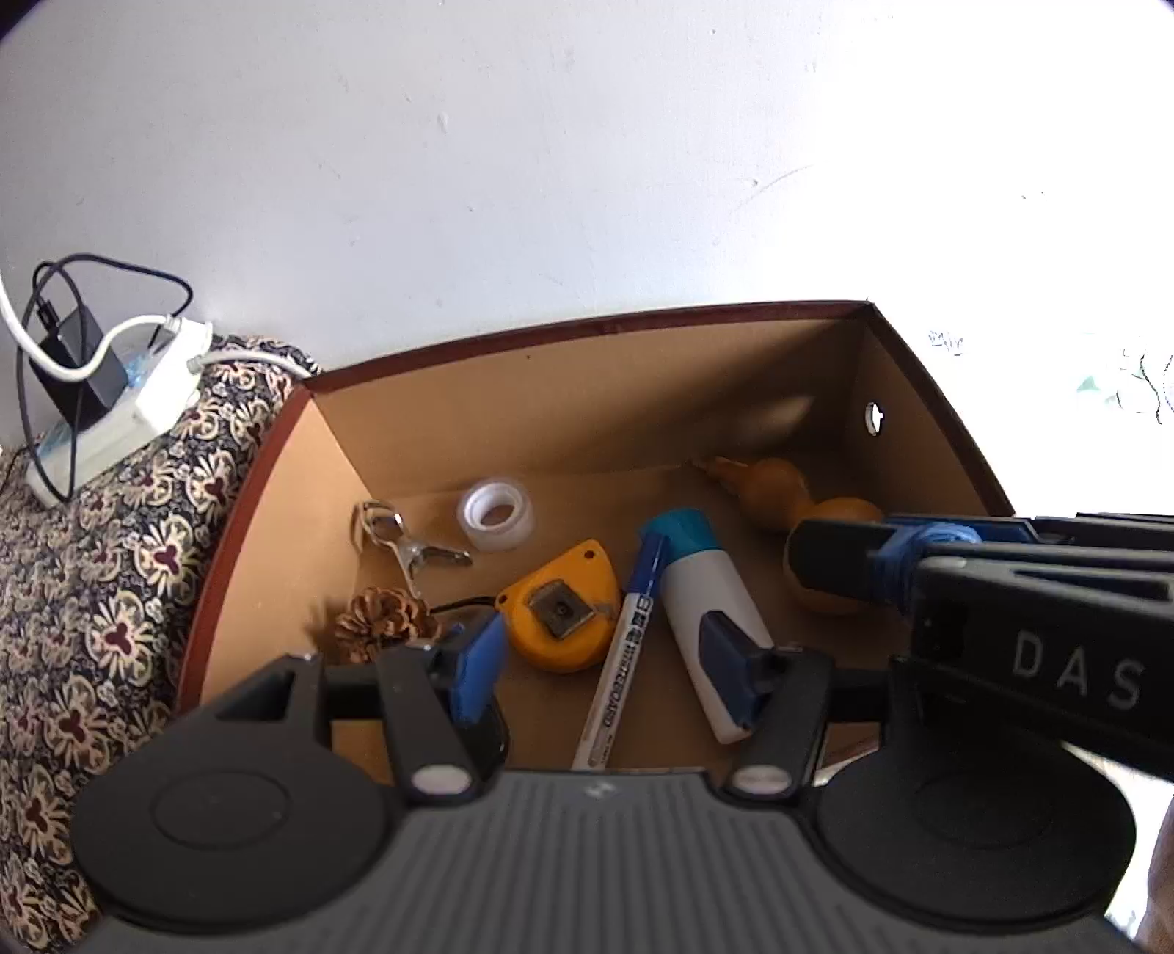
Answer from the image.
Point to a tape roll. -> (495,510)
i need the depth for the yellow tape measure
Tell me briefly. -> About 261 millimetres.
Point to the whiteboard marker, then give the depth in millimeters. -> (624,660), 239 millimetres
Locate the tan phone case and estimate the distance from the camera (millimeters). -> I can't see the tan phone case here.
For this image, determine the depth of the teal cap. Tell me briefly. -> Roughly 281 millimetres from the viewpoint.
